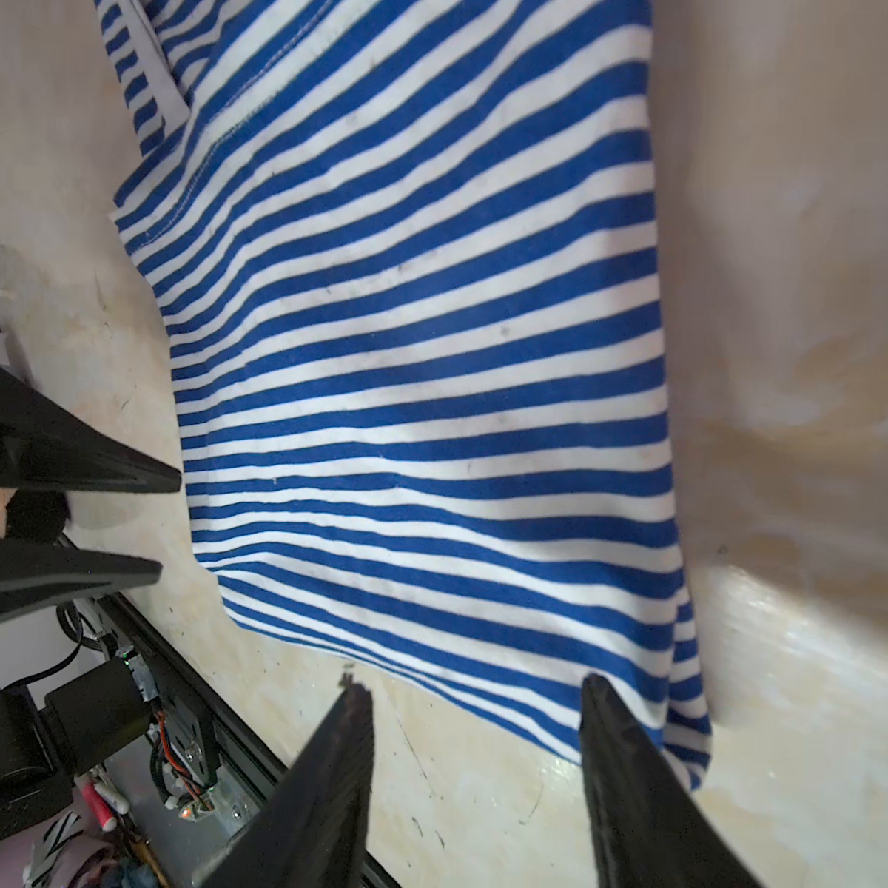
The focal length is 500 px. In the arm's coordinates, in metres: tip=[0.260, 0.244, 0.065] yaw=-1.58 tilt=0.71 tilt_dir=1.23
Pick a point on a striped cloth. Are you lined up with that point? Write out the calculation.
Striped cloth: pixel (388, 229)
Where the gripper would land if lowered vertically: (566, 607)
Error right in the picture ≈ -0.054 m
Error up in the picture ≈ 0.086 m
Picture right, in the arm's axes = (cos(yaw), sin(yaw)) = (cos(-1.58), sin(-1.58)) = (-0.009, -1.000)
Picture up, in the arm's axes = (-sin(yaw), cos(yaw)) = (1.000, -0.009)
Move = error right · picture right + error up · picture up = -0.054 · (-0.009, -1.000) + 0.086 · (1.000, -0.009) = (0.086, 0.053) m
Goal = tip + move = (0.260, 0.244) + (0.086, 0.053) = (0.346, 0.297) m
Length of the move = √(0.086² + 0.053²) = 0.101 m
Lined up (within 0.02 m)? 0.101 ≥ 0.02, so no
